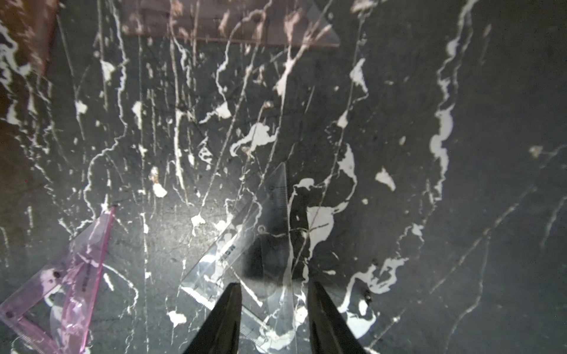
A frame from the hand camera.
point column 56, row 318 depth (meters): 0.125
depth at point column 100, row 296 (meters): 0.119
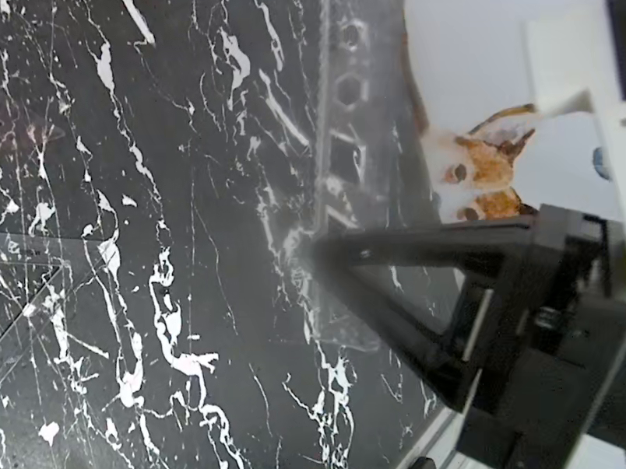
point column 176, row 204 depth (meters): 0.337
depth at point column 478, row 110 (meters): 0.650
